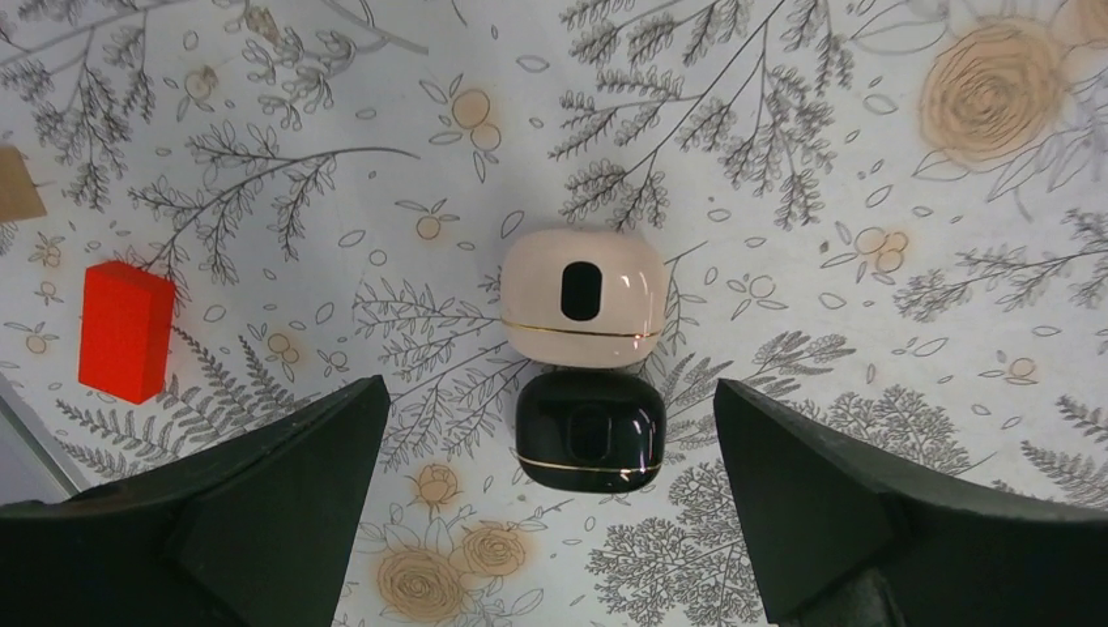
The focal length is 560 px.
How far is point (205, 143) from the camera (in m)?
0.194
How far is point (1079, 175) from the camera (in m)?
0.170
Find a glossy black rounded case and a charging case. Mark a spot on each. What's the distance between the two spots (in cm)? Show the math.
Glossy black rounded case: pixel (589, 414), depth ≈ 19.0 cm
Charging case: pixel (583, 277), depth ≈ 17.2 cm
Difference across the image ≈ 4.5 cm
Depth difference = 19.0 - 17.2 = 1.8 cm
Total distance = √(difference across the image² + depth difference²) = √(4.5² + 1.8²) = 4.8 cm
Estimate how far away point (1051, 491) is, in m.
0.206
